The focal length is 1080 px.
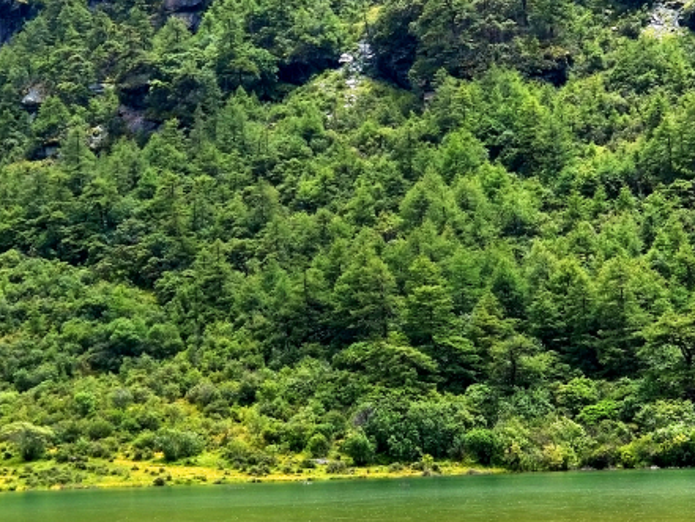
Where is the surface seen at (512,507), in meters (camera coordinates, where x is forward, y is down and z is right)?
(53.60, 12.37, 8.27)

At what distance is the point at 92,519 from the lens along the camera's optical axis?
58985 mm

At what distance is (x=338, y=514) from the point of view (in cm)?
5381

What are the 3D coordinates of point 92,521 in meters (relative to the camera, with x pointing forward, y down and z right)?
(57.93, 14.19, -13.87)

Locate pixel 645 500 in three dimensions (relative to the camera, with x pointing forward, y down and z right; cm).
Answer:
(5312, 1193, 1474)

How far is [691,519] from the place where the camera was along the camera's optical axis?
140 feet

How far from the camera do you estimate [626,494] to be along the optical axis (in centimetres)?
5822

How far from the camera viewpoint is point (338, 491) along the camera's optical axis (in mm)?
73433

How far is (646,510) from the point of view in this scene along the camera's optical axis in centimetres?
4783

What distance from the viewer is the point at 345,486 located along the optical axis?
78905mm

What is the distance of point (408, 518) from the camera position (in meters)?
50.3

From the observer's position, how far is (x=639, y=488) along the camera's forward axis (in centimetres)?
6243
